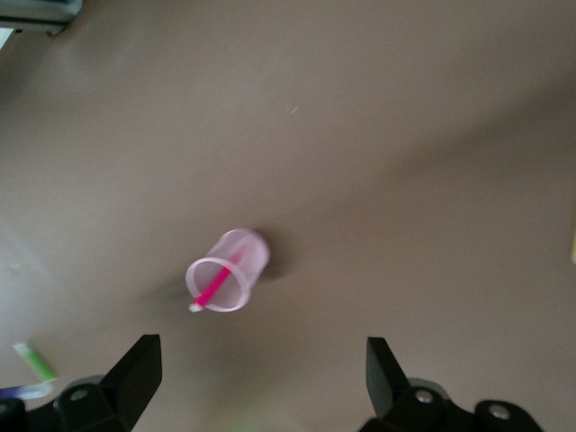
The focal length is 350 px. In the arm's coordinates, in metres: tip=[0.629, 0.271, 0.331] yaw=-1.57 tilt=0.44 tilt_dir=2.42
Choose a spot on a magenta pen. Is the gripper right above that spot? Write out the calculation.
Magenta pen: at (213, 290)
Going straight down, the gripper lands at: (354, 158)
Gap right in the picture ≈ -0.174 m
Gap up in the picture ≈ -0.178 m
Picture right, in the arm's axes = (cos(yaw), sin(yaw)) = (cos(-1.57), sin(-1.57)) = (0.001, -1.000)
Picture up, in the arm's axes = (-sin(yaw), cos(yaw)) = (1.000, 0.001)
Move = gap right · picture right + gap up · picture up = -0.174 · (0.001, -1.000) + (-0.178) · (1.000, 0.001) = (-0.178, 0.174) m
Goal = tip + move = (0.629, 0.271) + (-0.178, 0.174) = (0.451, 0.445) m
Distance to move = √((-0.178)² + 0.174²) = 0.249 m
Lined up (within 0.02 m)? 0.249 ≥ 0.02, so no
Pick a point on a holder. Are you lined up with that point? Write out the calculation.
Holder: at (253, 253)
Going straight down, the gripper lands at: (354, 158)
Gap right in the picture ≈ -0.130 m
Gap up in the picture ≈ -0.137 m
Picture right, in the arm's axes = (cos(yaw), sin(yaw)) = (cos(-1.57), sin(-1.57)) = (0.001, -1.000)
Picture up, in the arm's axes = (-sin(yaw), cos(yaw)) = (1.000, 0.001)
Move = gap right · picture right + gap up · picture up = -0.130 · (0.001, -1.000) + (-0.137) · (1.000, 0.001) = (-0.137, 0.130) m
Goal = tip + move = (0.629, 0.271) + (-0.137, 0.130) = (0.492, 0.401) m
Distance to move = √((-0.137)² + 0.130²) = 0.189 m
Lined up (within 0.02 m)? 0.189 ≥ 0.02, so no
